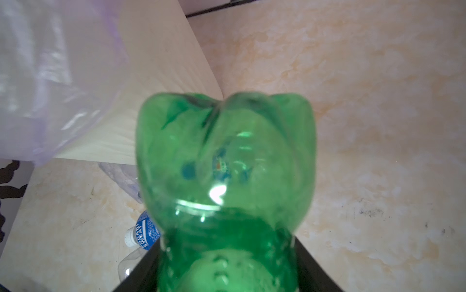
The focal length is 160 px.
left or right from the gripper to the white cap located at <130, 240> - Left
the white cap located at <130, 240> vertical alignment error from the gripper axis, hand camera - Down: 18 centimetres
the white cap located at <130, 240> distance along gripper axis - 12 centimetres
